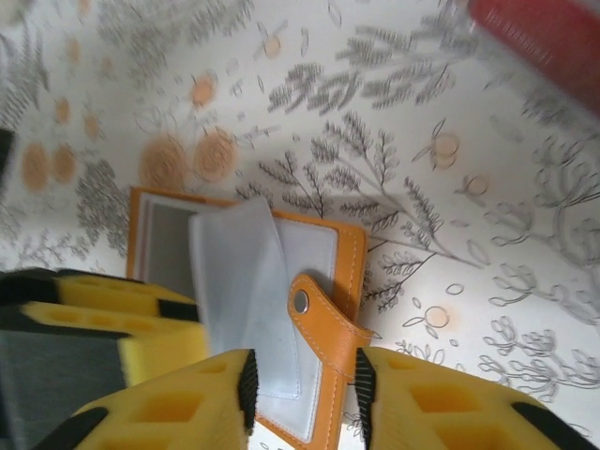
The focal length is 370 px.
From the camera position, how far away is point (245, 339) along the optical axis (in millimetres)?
182

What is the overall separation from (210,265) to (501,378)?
14.0 centimetres

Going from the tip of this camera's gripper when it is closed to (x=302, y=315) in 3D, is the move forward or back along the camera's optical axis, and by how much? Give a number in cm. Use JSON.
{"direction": "forward", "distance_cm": 6.2}

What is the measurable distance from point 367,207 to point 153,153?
141 mm

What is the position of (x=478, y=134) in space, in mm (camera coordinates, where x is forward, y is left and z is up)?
(140, -68, 35)

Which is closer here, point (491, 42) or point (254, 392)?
point (254, 392)

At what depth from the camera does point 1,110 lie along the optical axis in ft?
1.023

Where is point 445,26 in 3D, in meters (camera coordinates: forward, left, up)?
(0.144, -0.057, 0.079)

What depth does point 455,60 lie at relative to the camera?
14.3 centimetres

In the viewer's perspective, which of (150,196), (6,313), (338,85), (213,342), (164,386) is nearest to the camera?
(164,386)

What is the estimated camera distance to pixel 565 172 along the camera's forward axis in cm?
12.7

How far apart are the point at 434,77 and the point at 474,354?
112mm

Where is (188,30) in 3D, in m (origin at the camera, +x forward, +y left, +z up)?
(0.208, 0.065, 0.112)

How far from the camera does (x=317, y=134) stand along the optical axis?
17.2cm

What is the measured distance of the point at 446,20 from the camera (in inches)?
5.66

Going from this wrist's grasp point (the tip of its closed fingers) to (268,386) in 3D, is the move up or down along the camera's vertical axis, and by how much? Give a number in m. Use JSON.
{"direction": "down", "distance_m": 0.042}

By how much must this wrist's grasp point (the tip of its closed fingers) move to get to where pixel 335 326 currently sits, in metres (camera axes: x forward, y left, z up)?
(0.053, -0.012, -0.005)

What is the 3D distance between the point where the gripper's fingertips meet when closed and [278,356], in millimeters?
83

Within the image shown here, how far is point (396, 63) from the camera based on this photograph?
0.505 feet

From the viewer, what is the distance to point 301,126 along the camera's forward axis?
0.176m

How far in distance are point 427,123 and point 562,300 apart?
0.271 ft

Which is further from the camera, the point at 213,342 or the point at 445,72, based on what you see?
the point at 213,342

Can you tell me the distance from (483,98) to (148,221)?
7.55 inches

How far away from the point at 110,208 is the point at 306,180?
0.493 ft

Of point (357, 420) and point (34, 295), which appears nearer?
point (34, 295)

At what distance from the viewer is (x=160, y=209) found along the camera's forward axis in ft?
0.721

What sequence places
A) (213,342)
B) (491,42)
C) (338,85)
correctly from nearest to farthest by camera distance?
(491,42) → (338,85) → (213,342)
